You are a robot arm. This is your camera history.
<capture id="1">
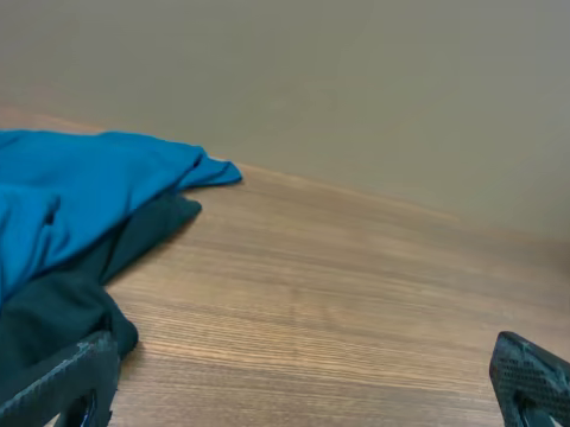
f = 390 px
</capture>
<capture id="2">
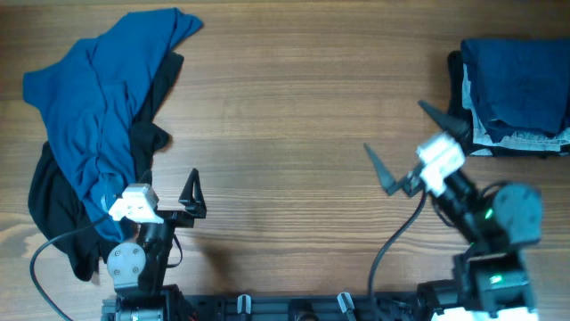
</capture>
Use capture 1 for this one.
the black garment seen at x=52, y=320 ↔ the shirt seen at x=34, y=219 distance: 10.9 cm
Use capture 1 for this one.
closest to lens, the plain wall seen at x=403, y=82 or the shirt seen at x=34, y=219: the shirt
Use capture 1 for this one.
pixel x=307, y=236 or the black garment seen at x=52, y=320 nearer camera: the black garment seen at x=52, y=320
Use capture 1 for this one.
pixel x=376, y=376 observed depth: 32.5 cm
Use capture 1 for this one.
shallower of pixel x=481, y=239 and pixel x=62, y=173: pixel x=62, y=173
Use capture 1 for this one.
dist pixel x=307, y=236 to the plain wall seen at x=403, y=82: 28.5 cm
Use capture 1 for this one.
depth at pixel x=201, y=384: 27.7 cm
